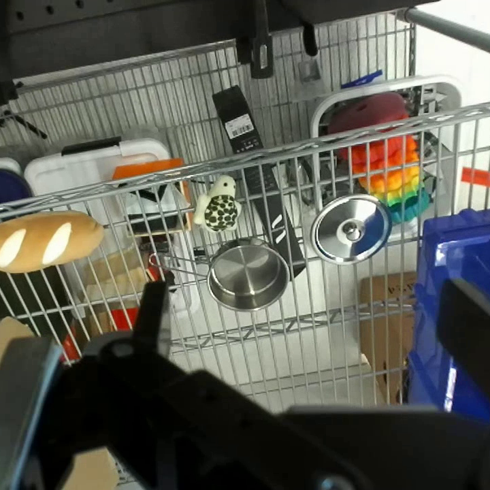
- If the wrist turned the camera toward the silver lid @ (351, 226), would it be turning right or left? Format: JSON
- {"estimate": "right"}
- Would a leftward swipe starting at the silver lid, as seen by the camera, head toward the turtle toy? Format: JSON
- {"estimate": "yes"}
